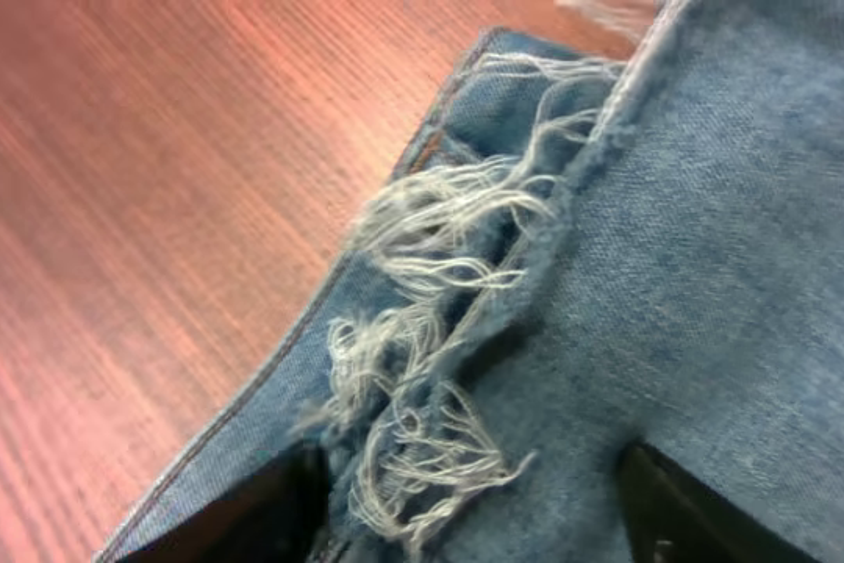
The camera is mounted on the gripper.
Compared with the fingertips, the denim at [722, 313] sits off to the side by 0.046 metres to the right.
In the end effector frame, the vertical misalignment between the approach axis and the denim at [722, 313] is 0.026 metres up.
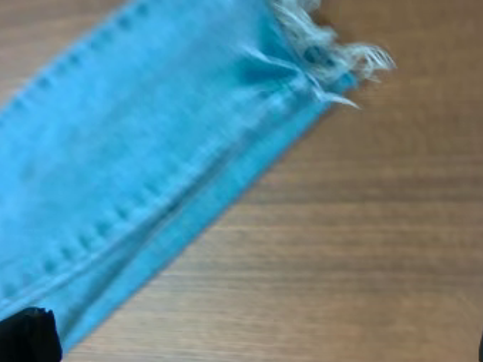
Compared with the fingertips, the denim at [113, 158] sits off to the side by 0.103 metres to the left.
